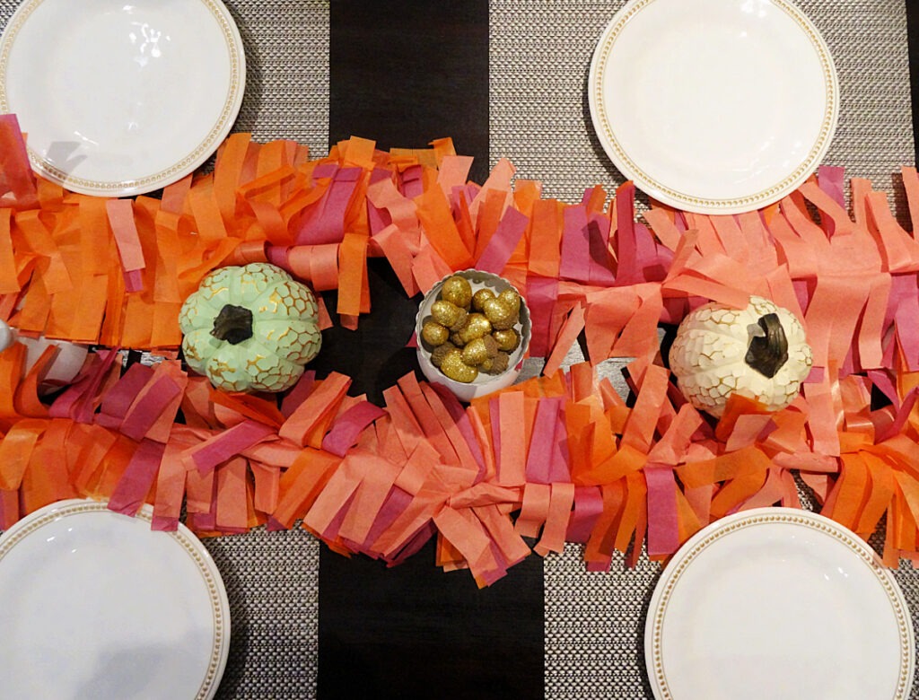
| the pumpkin stem at x=768, y=347 distance from viewpoint | 75.2 cm |
| the bowl of gold acorns at x=472, y=334 camera distance | 76.7 cm |
| est. distance the point at x=374, y=567 to the white pumpkin at x=739, y=355 | 45.0 cm |
| the mint green pumpkin at x=250, y=328 camera range | 76.6 cm |
| depth at the white pumpkin at x=739, y=355 | 78.0 cm |
| depth reading for the point at x=374, y=567 | 87.1 cm |
